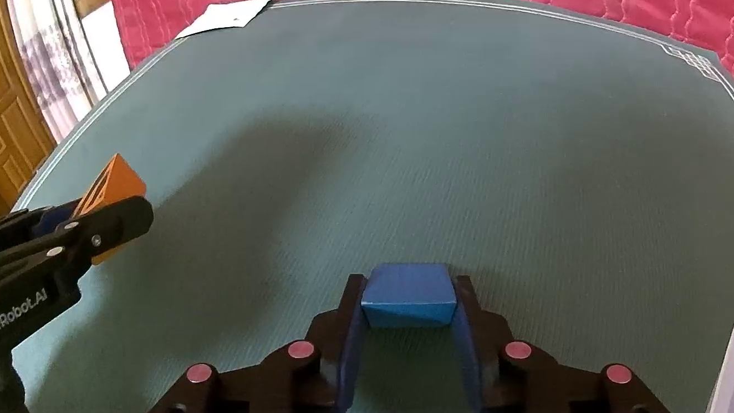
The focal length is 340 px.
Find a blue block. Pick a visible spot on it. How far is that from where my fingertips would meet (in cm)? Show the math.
Where the fingertips would meet: at (409, 289), depth ≈ 12.9 cm
Blue block: at (404, 294), depth ≈ 10.6 cm
Ahead = object depth - fingertip depth = 10.6 - 12.9 = -2.3 cm
Right of the fingertips ≈ -0.2 cm
Down from the fingertips ≈ -0.5 cm
Total distance = √(ahead² + right² + down²) = √((-2.3)² + (-0.2)² + (-0.5)²) = 2.4 cm
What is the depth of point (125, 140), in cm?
22.4
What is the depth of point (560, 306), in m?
0.12
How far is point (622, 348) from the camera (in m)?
0.11
